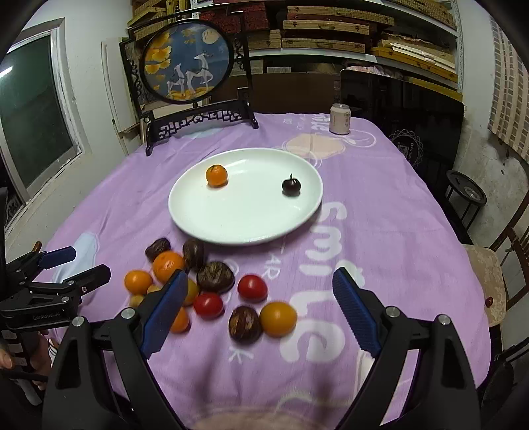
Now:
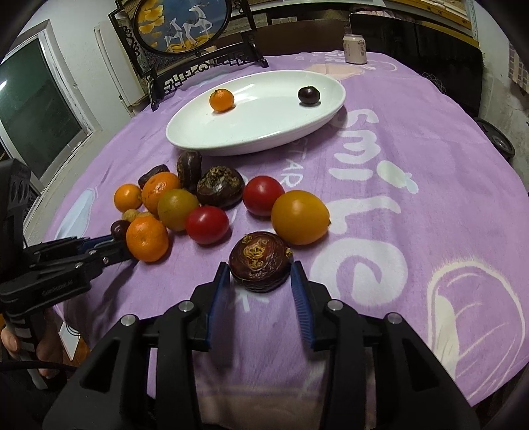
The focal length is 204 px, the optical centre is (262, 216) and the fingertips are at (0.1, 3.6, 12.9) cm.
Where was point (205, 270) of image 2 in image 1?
[209, 335]
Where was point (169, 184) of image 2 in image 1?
[176, 263]
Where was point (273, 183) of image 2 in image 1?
[259, 280]
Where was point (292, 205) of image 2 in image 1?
[274, 313]
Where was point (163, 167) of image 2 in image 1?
[165, 240]
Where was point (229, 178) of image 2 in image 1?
[225, 271]
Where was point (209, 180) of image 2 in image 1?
[209, 275]
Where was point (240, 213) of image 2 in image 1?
[232, 298]
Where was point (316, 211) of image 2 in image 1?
[289, 316]
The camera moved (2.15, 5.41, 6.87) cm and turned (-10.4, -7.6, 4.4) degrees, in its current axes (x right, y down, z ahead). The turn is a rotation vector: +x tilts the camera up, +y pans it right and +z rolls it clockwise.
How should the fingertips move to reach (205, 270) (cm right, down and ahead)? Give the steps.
Same point in image 1: (209, 335)
Lens distortion: too large to triangulate
Depth by eye ≈ 14.4 cm
Right of the camera ≈ -4.2 cm
Down from the camera ≈ 4.0 cm
From the fingertips = (right, down, depth) - fingertips = (-4.2, 4.0, 14.4) - (0.1, 3.6, 12.9) = (-4.3, 0.4, 1.5) cm
Would closing now pinch that exact spot? maybe
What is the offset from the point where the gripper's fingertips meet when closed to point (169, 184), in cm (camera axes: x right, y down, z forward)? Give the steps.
Same point in image 1: (176, 263)
Lens distortion: too large to triangulate
Depth by eye ≈ 17.9 cm
Right of the camera ≈ -8.8 cm
Down from the camera ≈ -3.0 cm
From the fingertips = (right, down, depth) - fingertips = (-8.8, -3.0, 17.9) - (0.1, 3.6, 12.9) = (-8.9, -6.6, 5.0) cm
Would closing now pinch that exact spot? no
